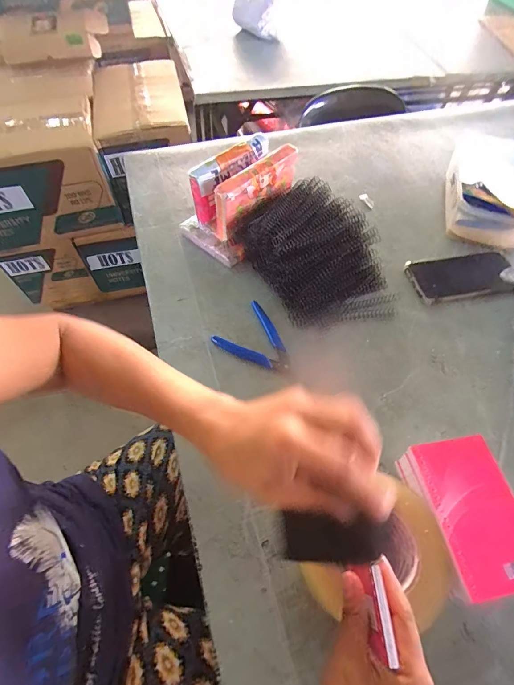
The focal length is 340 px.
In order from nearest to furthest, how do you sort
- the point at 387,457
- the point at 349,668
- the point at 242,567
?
the point at 349,668 < the point at 242,567 < the point at 387,457

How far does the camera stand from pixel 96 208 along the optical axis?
1.17 meters

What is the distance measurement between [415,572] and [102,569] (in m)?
0.33

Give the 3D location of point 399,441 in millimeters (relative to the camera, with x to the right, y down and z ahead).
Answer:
(169, 117, 408)

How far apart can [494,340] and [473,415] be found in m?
0.13

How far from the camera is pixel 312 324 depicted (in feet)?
1.61

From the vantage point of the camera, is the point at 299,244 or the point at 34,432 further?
the point at 34,432

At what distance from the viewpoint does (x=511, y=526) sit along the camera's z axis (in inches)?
12.45

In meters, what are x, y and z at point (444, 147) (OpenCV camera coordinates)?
(0.413, -0.430, 0.759)

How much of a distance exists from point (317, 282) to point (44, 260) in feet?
3.98

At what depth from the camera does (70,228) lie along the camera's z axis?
3.963 feet

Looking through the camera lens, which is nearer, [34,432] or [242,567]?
[242,567]

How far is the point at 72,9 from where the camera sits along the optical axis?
4.653 ft

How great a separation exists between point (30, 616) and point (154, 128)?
45.75 inches

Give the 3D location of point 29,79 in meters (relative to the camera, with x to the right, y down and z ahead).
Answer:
(-0.804, -0.926, 1.216)

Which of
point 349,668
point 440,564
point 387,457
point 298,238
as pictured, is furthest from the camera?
point 298,238

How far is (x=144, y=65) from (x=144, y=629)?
175.1 centimetres

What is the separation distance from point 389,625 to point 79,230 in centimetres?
135.3

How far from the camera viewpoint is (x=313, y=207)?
52.2 cm

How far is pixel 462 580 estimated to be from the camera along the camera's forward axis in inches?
11.59

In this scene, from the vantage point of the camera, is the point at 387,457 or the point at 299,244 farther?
the point at 299,244

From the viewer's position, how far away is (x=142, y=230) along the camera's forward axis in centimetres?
60.4

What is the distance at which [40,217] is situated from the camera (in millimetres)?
1153
